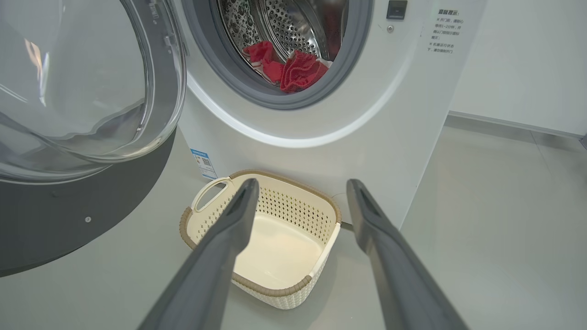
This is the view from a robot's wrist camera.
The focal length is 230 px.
From the camera's viewpoint, is pixel 193,35 closer in than pixel 166,264? (Y/N) Answer: Y.
Straight-line distance, pixel 339,124 to pixel 166,264 in mm? Answer: 513 mm or so.
Can you tell how far pixel 517,224 is from the camera in mm? Answer: I'd say 575 mm.
What is the true 3D distance from pixel 167,233 to pixel 205,180 in mm? Answer: That's roughly 219 mm.
Check the photo: how much farther is pixel 167,233 than pixel 186,21 in mm? Answer: The gap is 188 mm.
Depth to pixel 205,180, please. Report lengths in mm. Answer: That's 765 mm.
